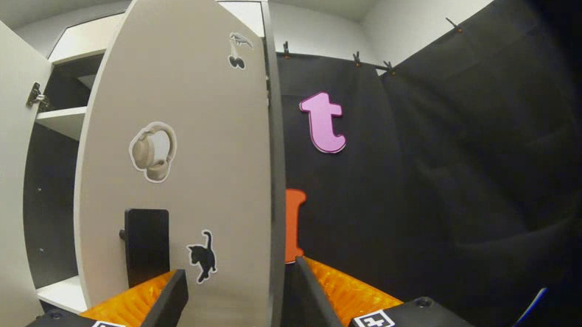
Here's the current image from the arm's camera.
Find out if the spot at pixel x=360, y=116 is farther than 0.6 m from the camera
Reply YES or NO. YES
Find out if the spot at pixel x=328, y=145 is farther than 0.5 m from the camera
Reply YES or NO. YES
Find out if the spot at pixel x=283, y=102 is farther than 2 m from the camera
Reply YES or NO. NO
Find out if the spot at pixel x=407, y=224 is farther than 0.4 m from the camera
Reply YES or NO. YES
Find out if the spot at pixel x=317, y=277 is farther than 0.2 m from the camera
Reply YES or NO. NO
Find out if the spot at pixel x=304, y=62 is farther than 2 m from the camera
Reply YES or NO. NO
